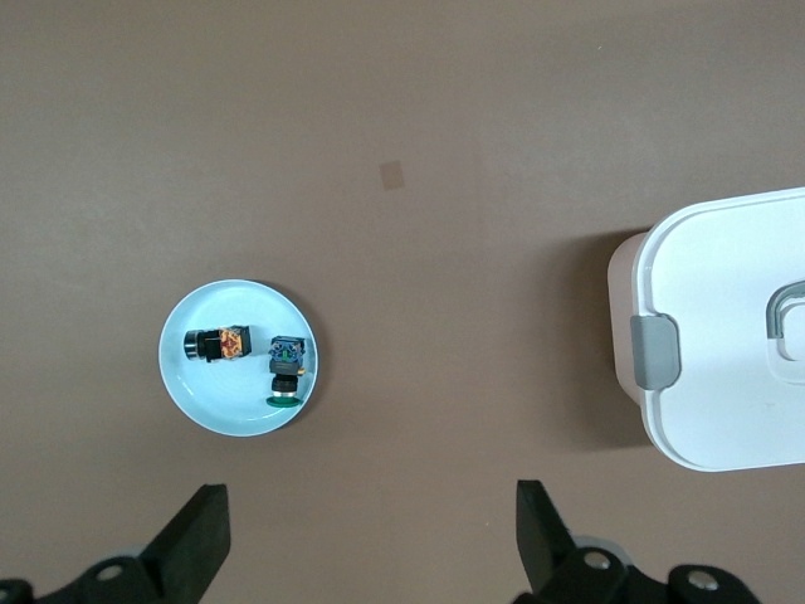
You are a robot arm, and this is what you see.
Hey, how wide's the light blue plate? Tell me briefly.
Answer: Maybe 18.5 centimetres.
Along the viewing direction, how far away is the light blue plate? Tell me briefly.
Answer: 58.6 centimetres or so.
